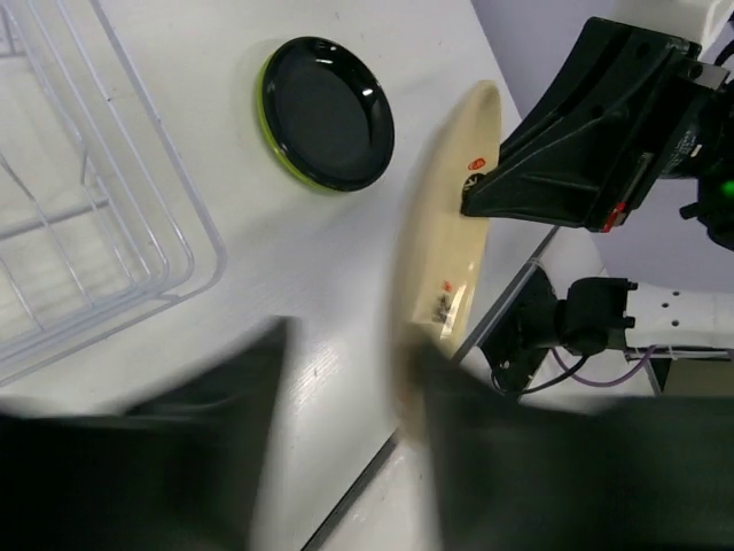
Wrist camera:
the dark glossy plate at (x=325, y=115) left-right offset from the jaws:
left by 4.0 cm
the dish rack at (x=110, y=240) fingertip range:
24.8 cm
the dark glossy plate camera depth:
44.2 cm
